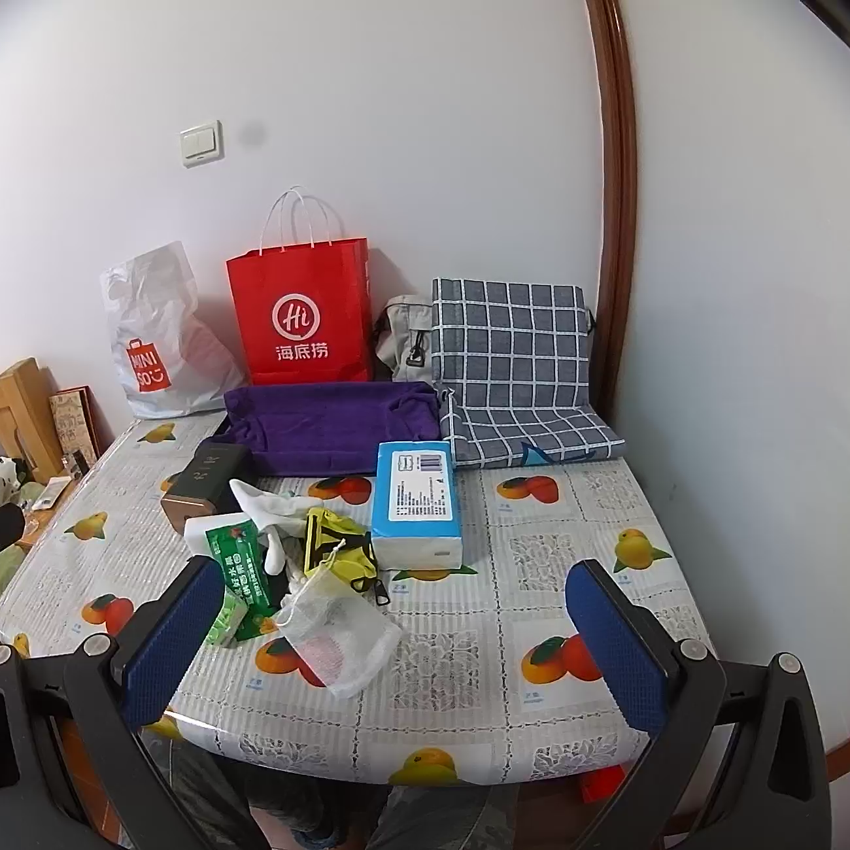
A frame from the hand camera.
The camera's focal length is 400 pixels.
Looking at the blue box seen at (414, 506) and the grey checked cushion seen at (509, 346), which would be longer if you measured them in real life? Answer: grey checked cushion
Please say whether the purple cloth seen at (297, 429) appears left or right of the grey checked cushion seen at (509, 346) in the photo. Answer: left
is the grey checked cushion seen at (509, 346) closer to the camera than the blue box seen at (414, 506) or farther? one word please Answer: farther
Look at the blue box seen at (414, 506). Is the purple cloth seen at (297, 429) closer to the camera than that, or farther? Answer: farther
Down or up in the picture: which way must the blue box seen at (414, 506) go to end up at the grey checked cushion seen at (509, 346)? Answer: up
